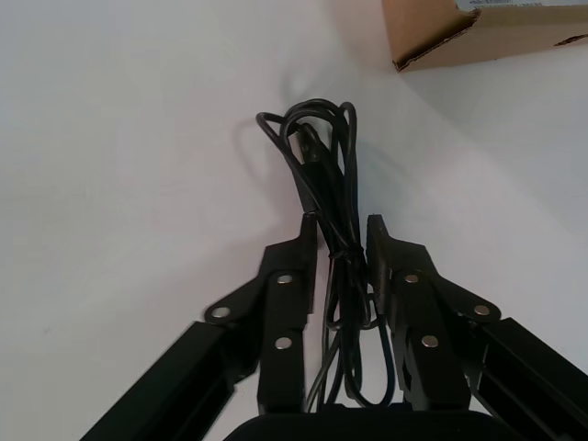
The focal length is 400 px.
Input: Which one is deeper in the image, the spot at pixel (509,232) or the spot at pixel (296,62)?
Output: The spot at pixel (509,232)
Input: I'm wondering how far the spot at pixel (384,19) is from the spot at pixel (193,192). Roughly is fine.
Output: 4 inches
Input: How far do you reckon the spot at pixel (51,370) is from the spot at pixel (296,62)? Roughly is fine.
Output: 6 inches
